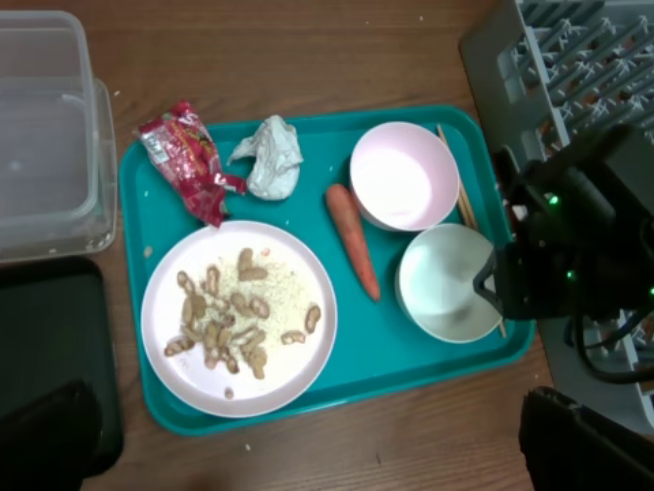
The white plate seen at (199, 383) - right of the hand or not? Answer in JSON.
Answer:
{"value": false}
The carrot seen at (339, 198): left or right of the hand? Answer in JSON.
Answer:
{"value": "right"}
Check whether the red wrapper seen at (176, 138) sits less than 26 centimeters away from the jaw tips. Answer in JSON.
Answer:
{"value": false}
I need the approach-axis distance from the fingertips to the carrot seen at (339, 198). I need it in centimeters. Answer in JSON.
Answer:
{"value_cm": 36.5}
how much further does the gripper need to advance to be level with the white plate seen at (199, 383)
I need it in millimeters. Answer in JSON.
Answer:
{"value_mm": 249}
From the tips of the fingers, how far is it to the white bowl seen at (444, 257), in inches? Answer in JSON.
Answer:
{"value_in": 15.4}
